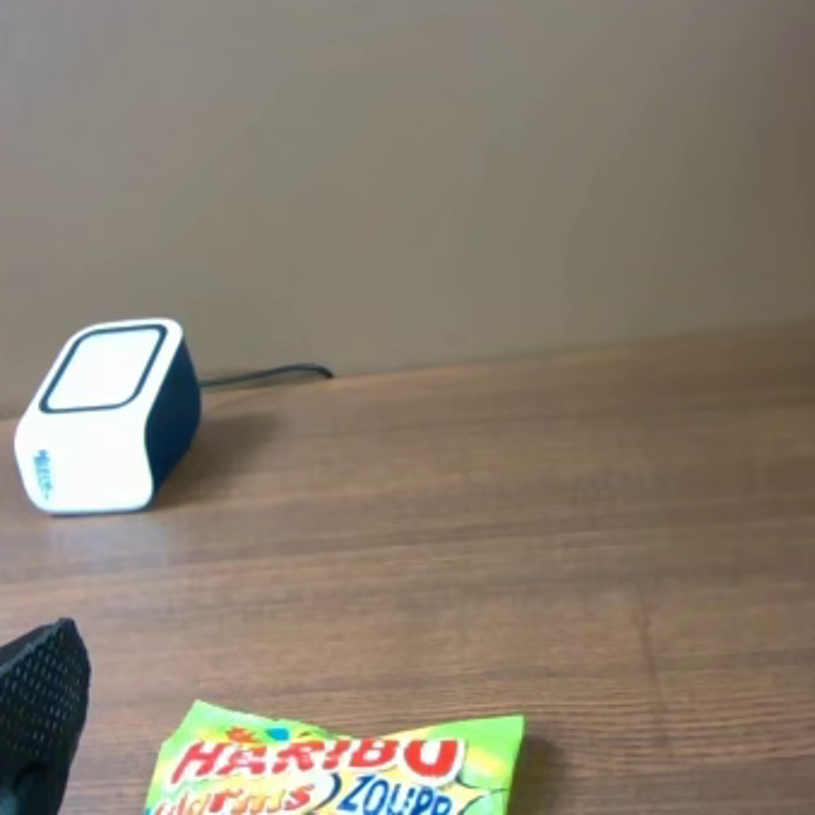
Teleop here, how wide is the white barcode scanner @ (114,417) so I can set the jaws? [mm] 110 millimeters
